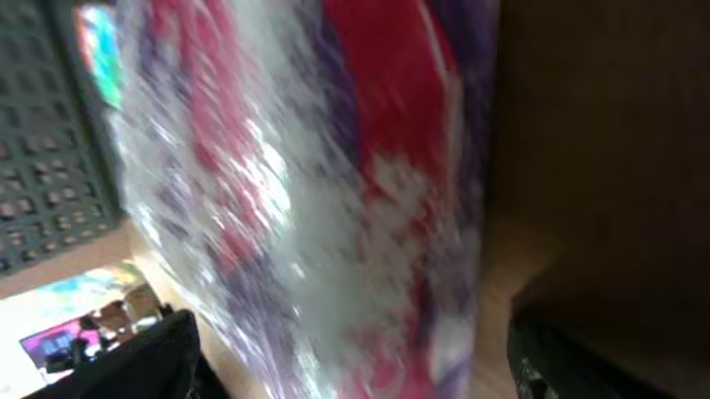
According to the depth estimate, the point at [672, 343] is 7.1 cm from the camera.
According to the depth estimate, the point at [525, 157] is 8.2 cm from the camera.
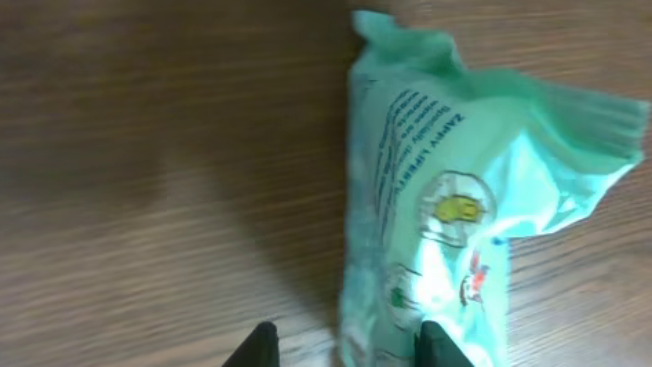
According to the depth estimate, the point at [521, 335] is 18.8 cm from the camera.
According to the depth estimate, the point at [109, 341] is 12.5 cm from the camera.
